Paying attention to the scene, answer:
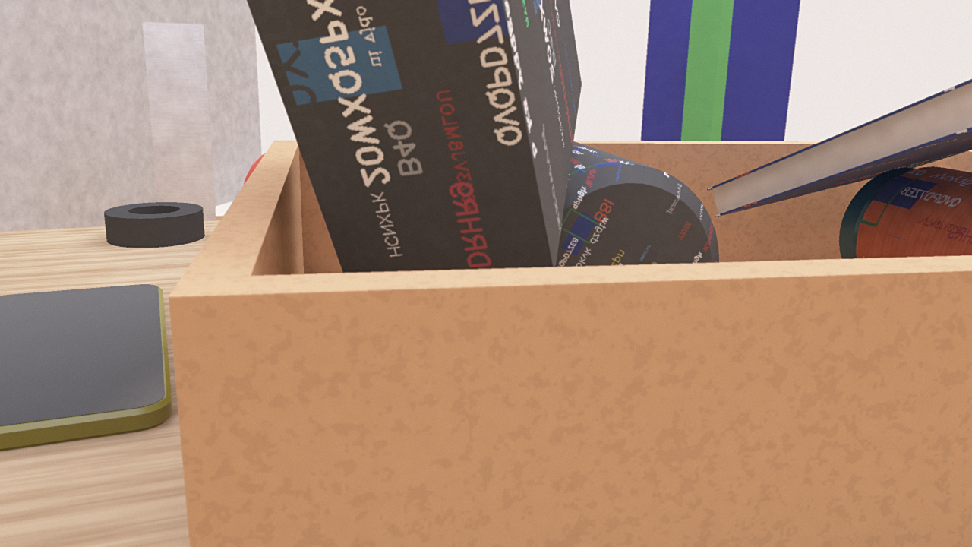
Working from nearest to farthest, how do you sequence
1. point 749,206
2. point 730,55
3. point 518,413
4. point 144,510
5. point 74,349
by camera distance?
point 518,413 < point 144,510 < point 74,349 < point 749,206 < point 730,55

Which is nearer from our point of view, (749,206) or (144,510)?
(144,510)

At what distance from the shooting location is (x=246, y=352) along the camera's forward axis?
0.15 meters

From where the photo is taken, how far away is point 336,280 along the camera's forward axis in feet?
0.53

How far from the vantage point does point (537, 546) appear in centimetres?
17.6

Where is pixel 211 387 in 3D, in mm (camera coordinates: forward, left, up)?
(153, 53, -22)

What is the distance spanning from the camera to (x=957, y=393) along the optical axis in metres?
0.19

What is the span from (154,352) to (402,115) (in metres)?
0.16

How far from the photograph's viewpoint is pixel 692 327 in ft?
0.56

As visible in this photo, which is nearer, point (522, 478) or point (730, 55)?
point (522, 478)

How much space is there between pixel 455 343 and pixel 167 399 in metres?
0.15

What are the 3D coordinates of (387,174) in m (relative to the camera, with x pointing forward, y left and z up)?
(0.224, 0.028, 0.028)

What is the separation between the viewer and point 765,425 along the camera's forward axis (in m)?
0.18

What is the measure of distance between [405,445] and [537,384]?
0.098 ft

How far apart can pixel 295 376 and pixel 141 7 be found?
4509 mm

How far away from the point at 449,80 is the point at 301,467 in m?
0.10

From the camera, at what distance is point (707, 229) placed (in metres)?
0.29

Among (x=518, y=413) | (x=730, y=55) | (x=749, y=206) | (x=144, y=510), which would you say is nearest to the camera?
(x=518, y=413)

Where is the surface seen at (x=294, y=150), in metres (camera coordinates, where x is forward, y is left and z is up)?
(0.384, 0.093, 0.059)

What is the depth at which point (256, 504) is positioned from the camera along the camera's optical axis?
0.16 metres

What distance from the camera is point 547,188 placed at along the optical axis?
237mm

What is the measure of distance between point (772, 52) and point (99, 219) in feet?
10.49

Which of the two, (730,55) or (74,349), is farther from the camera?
(730,55)
